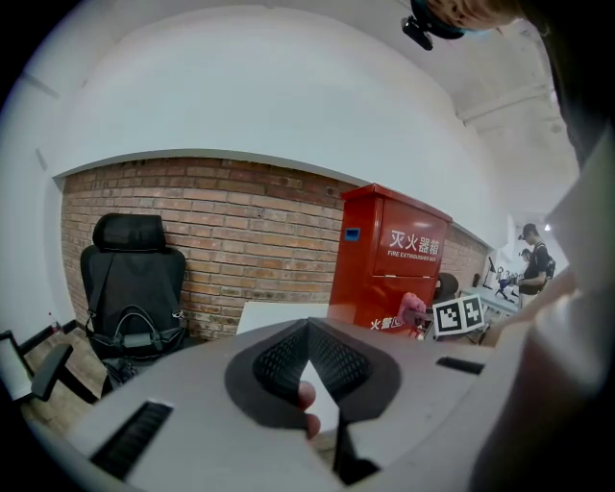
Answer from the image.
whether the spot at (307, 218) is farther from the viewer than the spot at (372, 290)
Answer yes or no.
yes
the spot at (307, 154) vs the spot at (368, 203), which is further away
the spot at (307, 154)
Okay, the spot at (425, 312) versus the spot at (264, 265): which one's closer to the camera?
the spot at (425, 312)
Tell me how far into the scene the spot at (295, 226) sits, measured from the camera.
72.8 centimetres
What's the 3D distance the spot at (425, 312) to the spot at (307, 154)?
68.9 centimetres
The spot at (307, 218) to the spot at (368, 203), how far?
41.9 centimetres
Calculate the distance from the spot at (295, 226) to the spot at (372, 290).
49.3 centimetres
